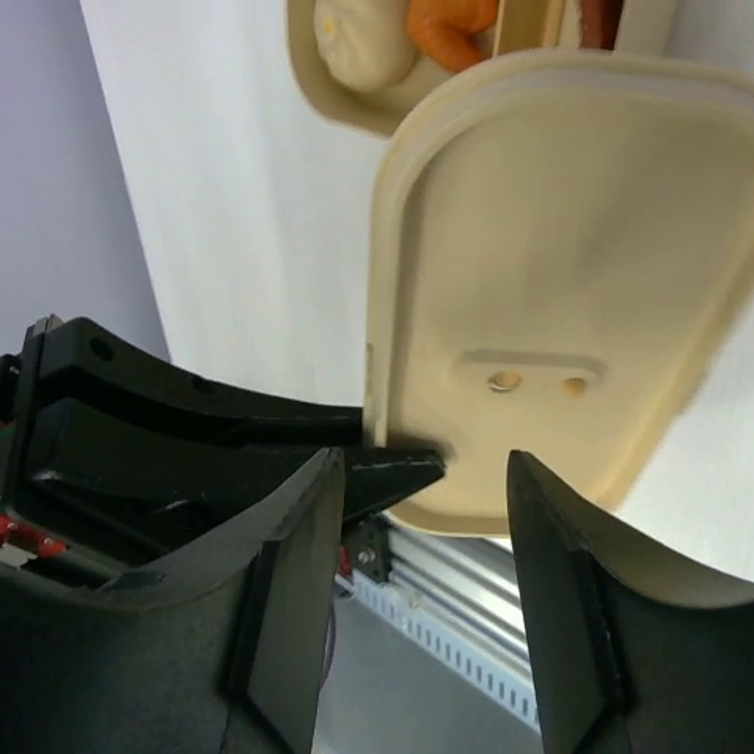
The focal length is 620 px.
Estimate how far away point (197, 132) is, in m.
0.488
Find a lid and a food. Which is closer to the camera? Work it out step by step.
Lid: at (585, 208), depth ≈ 13.7 cm
Food: at (365, 46), depth ≈ 28.4 cm
Depths: 13.7 < 28.4
Answer: lid
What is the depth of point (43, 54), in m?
0.570
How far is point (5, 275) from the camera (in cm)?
60.0
